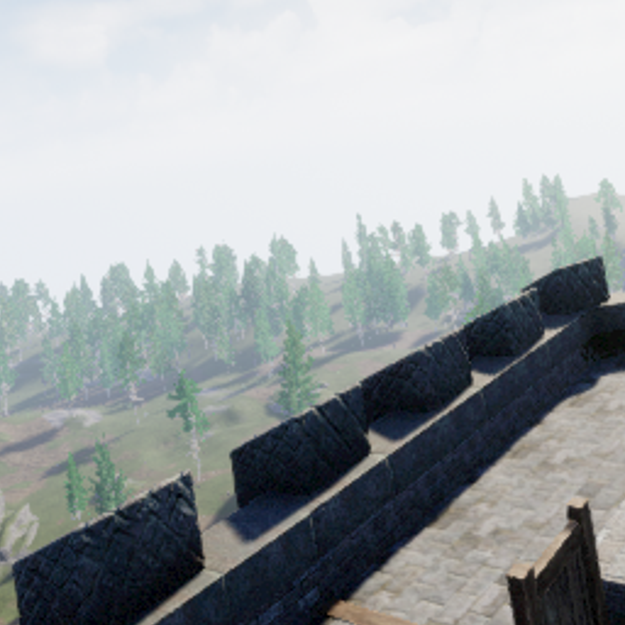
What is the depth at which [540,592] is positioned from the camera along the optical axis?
5688 millimetres

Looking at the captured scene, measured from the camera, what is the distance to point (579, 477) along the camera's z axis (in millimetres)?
11535

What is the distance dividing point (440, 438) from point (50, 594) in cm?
566

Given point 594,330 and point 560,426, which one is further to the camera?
point 594,330

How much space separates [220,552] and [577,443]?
6341mm

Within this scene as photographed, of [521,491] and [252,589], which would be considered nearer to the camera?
[252,589]

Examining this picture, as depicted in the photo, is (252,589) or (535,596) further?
(252,589)

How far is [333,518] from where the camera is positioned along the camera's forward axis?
971cm

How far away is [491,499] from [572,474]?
49.4 inches

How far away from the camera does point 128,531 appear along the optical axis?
25.7 feet

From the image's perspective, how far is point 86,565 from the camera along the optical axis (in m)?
7.52

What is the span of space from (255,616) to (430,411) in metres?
4.27

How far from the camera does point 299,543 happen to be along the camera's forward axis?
9216 millimetres

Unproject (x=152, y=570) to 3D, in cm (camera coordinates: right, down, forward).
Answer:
(-148, 229, 807)

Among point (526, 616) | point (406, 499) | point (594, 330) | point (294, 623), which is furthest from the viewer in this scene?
point (594, 330)

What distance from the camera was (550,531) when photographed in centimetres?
1024

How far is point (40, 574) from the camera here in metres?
7.97

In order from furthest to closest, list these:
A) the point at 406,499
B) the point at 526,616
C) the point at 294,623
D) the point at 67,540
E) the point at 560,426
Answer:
the point at 560,426 > the point at 406,499 > the point at 294,623 > the point at 67,540 > the point at 526,616

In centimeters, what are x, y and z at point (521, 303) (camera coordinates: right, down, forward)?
(378, -26, 1428)

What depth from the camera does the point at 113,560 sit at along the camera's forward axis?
7.73 meters

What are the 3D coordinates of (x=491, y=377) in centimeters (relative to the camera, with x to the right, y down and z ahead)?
(292, 92, 1306)

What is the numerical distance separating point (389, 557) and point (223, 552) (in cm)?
246

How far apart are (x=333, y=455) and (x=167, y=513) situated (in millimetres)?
2628
